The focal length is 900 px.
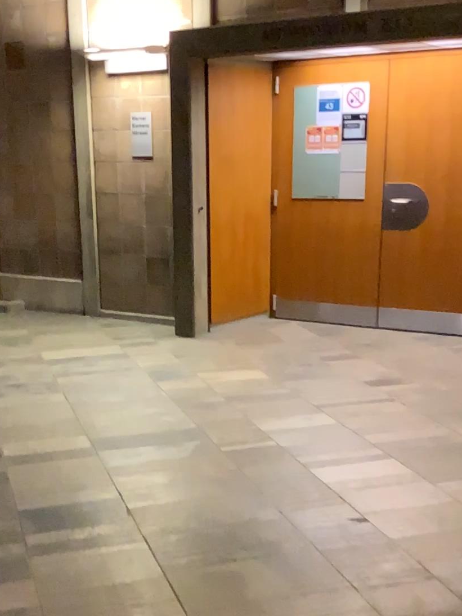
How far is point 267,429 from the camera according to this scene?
469cm

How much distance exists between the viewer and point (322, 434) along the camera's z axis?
466cm

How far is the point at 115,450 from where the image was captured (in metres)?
4.33

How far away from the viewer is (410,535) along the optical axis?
11.3 feet

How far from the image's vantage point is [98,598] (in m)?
2.92

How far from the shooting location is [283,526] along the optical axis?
3.51 meters
